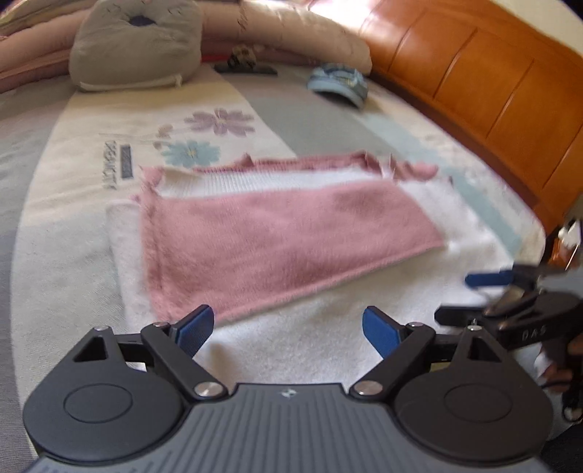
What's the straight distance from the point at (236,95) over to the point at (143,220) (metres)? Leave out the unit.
0.381
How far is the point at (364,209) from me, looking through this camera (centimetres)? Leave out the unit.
27.4
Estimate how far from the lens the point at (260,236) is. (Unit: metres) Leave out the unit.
0.211
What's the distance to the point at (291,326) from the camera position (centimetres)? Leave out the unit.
17.4
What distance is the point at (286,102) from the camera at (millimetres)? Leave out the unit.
490
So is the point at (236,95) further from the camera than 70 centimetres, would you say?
nope
